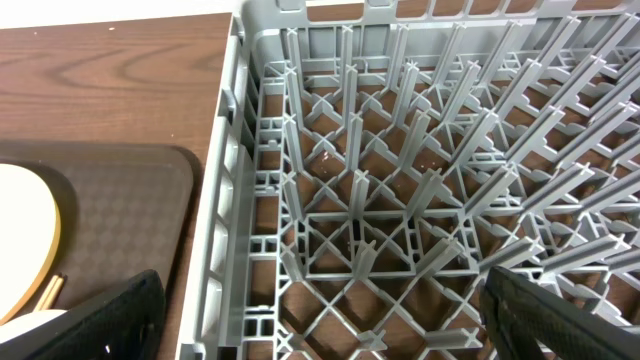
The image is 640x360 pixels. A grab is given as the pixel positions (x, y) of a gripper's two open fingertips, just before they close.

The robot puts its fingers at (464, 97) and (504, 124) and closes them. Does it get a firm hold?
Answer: No

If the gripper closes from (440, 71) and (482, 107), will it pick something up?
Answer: Yes

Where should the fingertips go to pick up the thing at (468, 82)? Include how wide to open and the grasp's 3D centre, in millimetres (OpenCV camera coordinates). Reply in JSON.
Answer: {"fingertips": [[443, 85], [479, 98]], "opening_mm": 36, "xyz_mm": [139, -84, 312]}

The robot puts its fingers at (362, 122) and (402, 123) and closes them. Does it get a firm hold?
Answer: No

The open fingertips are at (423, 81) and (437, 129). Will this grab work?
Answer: No

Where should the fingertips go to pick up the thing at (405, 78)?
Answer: [[388, 91], [423, 95]]

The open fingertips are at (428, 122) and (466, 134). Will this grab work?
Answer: No

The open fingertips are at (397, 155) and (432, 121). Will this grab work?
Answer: Yes

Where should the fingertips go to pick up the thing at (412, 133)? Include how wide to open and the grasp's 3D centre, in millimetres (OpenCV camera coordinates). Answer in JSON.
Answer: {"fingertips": [[395, 133], [433, 145]], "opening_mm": 35, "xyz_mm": [87, -35, 291]}

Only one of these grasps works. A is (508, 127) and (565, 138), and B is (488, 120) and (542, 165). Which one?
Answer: A

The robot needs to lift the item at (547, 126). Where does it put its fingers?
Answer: [[508, 111], [564, 154]]

